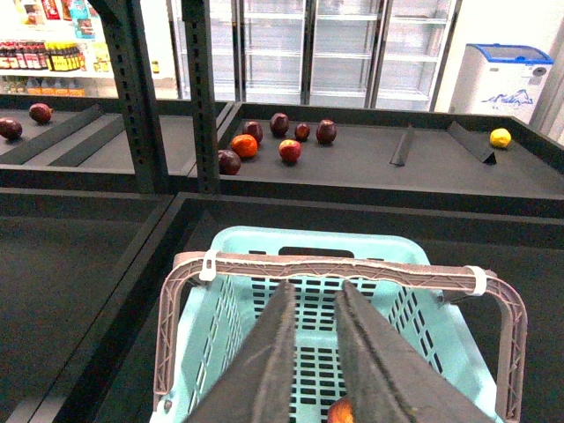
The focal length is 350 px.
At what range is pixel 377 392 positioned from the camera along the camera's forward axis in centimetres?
7.2

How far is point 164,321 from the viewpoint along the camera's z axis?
0.269 m

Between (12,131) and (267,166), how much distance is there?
93.5cm

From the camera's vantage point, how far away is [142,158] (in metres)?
0.804

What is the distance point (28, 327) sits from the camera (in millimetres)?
585

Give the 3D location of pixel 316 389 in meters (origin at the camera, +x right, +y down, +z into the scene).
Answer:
(0.049, 0.246, 0.493)

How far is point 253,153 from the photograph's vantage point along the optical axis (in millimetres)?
1199

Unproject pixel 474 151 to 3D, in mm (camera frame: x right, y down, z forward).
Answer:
(713, -238, 1291)

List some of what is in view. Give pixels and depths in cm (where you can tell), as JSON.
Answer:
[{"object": "raised handle", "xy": [370, 270], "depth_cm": 26.0}, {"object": "apple", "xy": [339, 411]}, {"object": "basket", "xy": [308, 239], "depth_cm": 48.1}]

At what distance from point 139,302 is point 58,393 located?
189 millimetres

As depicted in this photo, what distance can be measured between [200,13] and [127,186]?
0.484 meters

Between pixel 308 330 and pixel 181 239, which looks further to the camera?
pixel 181 239

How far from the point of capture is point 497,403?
27.9cm

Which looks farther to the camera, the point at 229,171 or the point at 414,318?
the point at 229,171

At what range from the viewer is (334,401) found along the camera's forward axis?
0.479m

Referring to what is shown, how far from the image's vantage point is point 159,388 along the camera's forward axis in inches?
10.82

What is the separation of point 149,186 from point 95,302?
360mm

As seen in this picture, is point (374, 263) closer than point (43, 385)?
Yes
